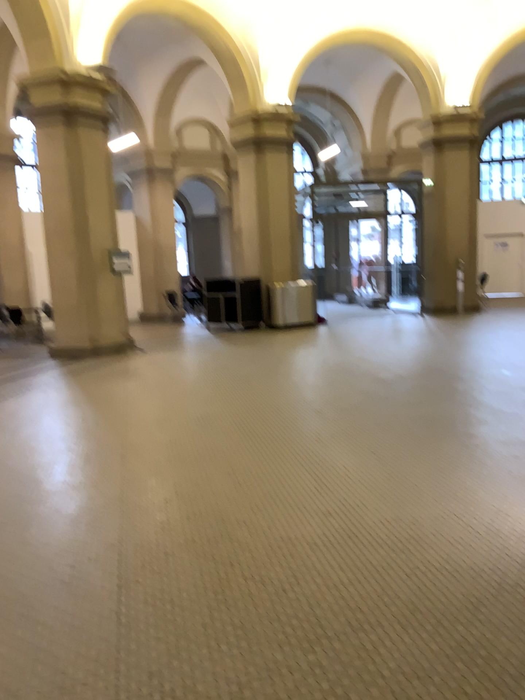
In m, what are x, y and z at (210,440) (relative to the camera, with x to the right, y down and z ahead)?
(-0.45, 0.78, 4.93)

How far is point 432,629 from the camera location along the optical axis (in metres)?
2.36

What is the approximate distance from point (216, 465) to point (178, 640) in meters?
2.02

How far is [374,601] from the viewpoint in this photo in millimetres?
2559

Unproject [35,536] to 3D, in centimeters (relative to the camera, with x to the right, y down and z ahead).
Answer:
(-132, 109, 338)

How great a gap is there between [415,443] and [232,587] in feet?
7.69

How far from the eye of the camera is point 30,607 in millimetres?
2654

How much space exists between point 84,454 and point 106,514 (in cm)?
122

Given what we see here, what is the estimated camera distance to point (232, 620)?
2.48m

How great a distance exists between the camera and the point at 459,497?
358 centimetres

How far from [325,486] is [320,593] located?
4.10 ft

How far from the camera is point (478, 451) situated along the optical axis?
4352mm

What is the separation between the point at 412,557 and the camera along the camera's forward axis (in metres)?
2.91

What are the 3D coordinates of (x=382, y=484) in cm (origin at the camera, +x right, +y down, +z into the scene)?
(79, 90, 386)

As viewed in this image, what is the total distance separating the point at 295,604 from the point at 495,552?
1084 millimetres

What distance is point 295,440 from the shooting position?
4.84 m

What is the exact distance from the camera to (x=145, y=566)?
9.71ft
